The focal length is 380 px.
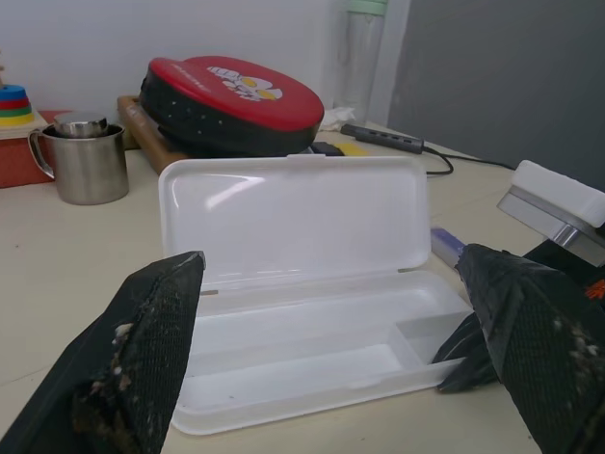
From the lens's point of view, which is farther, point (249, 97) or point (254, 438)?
point (249, 97)

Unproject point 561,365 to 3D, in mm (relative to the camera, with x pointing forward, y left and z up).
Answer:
(64, -45, -24)

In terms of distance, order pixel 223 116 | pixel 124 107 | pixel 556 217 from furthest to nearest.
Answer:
pixel 124 107, pixel 223 116, pixel 556 217

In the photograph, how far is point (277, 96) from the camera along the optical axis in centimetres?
50.5

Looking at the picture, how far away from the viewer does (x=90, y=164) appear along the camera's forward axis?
385 millimetres

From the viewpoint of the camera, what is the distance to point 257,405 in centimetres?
19.6

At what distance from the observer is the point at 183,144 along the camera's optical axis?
45.9cm

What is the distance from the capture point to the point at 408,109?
0.891m

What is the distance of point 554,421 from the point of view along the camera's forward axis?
0.066 metres

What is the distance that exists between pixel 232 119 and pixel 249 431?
33.4 cm

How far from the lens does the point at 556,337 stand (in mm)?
65

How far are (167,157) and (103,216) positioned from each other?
0.116m

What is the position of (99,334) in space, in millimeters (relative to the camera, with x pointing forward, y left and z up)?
(62, 33, -18)

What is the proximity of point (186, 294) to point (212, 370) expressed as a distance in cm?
15.8

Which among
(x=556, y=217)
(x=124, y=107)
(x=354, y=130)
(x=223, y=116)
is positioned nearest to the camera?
(x=556, y=217)

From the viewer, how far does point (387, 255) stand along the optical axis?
309 mm

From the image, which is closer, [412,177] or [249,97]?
[412,177]

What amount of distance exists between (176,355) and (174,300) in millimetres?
11

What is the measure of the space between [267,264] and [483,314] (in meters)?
0.202

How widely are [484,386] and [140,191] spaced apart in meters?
0.393

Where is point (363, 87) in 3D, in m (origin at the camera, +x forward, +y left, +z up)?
(0.755, -0.122, 0.278)

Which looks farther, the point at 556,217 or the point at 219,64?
the point at 219,64

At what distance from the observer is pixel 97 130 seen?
0.390 meters
